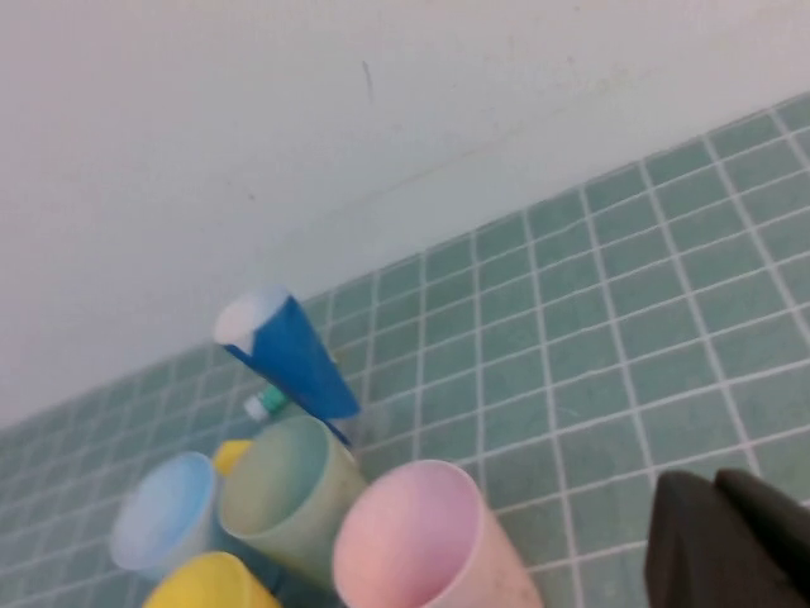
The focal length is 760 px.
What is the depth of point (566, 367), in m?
0.499
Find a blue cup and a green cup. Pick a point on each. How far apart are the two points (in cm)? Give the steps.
Blue cup: at (262, 328), depth ≈ 46.6 cm
Green cup: at (287, 494), depth ≈ 46.4 cm
Difference across the image ≈ 10.2 cm
Depth difference = 46.6 - 46.4 = 0.2 cm
Straight-line distance = √(difference across the image² + depth difference²) = √(10.2² + 0.2²) = 10.2 cm
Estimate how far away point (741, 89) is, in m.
0.585
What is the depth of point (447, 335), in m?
0.588
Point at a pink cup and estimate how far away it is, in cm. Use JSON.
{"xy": [420, 544], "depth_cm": 39.1}
